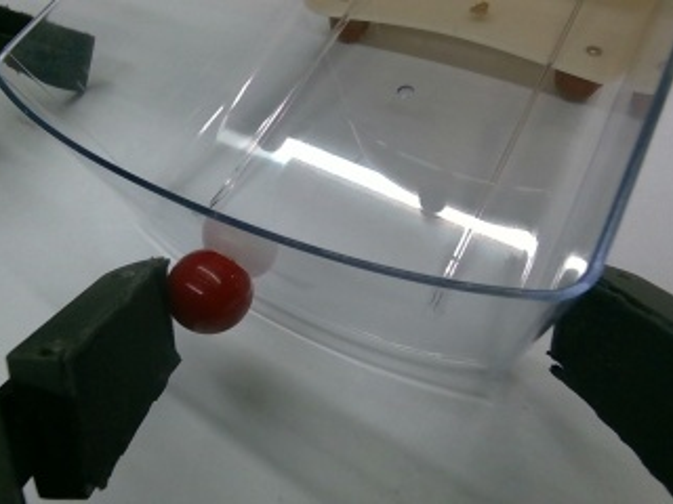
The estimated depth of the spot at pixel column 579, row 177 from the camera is 6in.
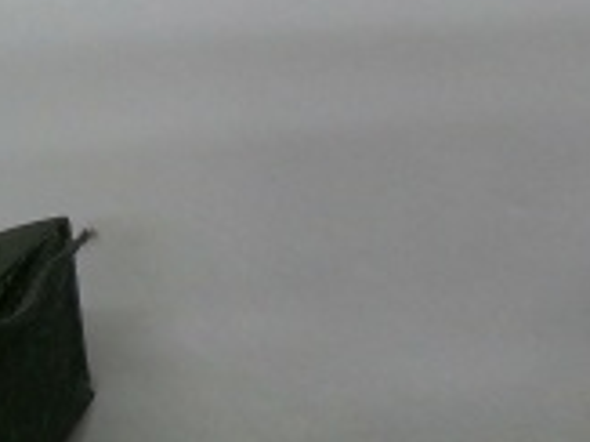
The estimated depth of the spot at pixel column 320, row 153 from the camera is 5in.
